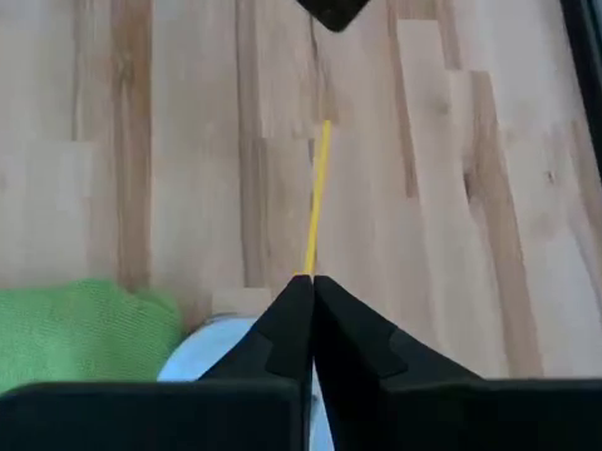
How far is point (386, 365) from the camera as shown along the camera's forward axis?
0.205 feet

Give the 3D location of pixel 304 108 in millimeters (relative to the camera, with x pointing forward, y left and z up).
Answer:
(319, -2, 91)

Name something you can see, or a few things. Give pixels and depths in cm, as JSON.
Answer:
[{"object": "thin yellow straw", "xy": [316, 199], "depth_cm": 31.0}]

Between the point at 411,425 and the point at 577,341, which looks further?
the point at 577,341

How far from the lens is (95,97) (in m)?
0.287

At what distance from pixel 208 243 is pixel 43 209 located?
11.6 centimetres

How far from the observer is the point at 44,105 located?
0.278m

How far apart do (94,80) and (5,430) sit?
310 millimetres

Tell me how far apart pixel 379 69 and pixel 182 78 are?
0.158 meters

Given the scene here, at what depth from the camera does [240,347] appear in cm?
6.6

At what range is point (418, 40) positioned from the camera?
0.349m

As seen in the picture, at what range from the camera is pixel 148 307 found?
25.6 cm

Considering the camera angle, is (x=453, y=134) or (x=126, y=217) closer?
(x=126, y=217)

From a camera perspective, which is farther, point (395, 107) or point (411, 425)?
point (395, 107)

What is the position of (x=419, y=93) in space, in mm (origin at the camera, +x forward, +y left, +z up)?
(342, -96, 108)

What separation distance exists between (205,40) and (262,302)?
0.670 feet

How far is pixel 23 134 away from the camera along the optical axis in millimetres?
272

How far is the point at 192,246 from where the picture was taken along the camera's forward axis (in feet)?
0.938
